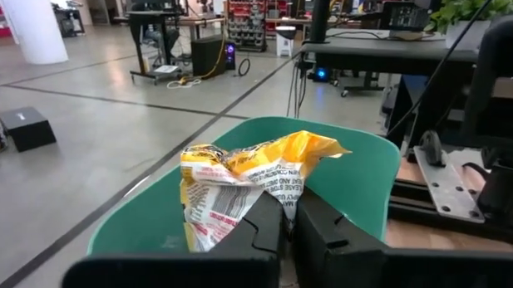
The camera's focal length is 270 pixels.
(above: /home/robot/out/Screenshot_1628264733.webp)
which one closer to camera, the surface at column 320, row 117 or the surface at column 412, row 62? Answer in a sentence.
From the camera's viewpoint, the closer of the surface at column 320, row 117 and the surface at column 412, row 62 is the surface at column 412, row 62.
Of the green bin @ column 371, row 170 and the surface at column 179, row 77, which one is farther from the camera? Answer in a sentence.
In this photo, of the surface at column 179, row 77 and the green bin @ column 371, row 170, the more distant one is the surface at column 179, row 77.
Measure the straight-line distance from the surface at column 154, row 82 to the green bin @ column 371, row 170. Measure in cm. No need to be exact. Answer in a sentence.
The vector from the surface at column 154, row 82 to the green bin @ column 371, row 170 has a length of 413 cm.
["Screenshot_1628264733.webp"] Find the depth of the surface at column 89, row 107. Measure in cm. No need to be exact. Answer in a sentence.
The distance between the lens and the surface at column 89, row 107 is 314 cm.
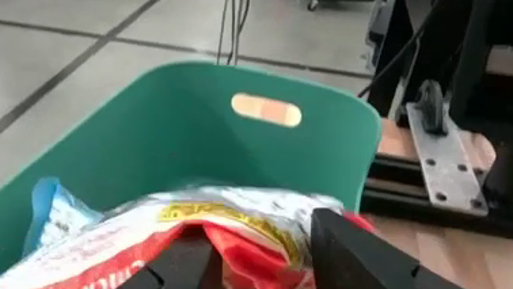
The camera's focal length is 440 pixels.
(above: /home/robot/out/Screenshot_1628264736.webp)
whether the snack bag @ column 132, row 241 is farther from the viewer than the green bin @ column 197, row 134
nope
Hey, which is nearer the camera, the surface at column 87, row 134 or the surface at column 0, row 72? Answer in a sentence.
In the depth comparison of the surface at column 87, row 134 and the surface at column 0, row 72, the closer one is the surface at column 87, row 134.
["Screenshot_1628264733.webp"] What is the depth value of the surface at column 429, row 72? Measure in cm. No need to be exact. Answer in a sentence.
The distance from the camera to the surface at column 429, row 72 is 69 cm.
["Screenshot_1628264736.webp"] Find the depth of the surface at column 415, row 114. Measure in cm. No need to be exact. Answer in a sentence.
The surface at column 415, row 114 appears at a camera distance of 53 cm.
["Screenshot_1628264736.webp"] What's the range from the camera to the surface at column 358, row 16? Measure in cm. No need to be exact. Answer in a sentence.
The distance from the camera to the surface at column 358, row 16 is 341 cm.
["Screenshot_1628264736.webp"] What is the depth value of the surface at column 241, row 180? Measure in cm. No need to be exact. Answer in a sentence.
The surface at column 241, row 180 has a depth from the camera of 41 cm.
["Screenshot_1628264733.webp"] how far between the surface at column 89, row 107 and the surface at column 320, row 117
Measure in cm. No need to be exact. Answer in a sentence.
The direct distance between the surface at column 89, row 107 and the surface at column 320, row 117 works out to 264 cm.
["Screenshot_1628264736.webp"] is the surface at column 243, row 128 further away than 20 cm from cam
yep
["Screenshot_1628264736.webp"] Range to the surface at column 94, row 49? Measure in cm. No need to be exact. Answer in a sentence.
The surface at column 94, row 49 lies at roughly 261 cm from the camera.
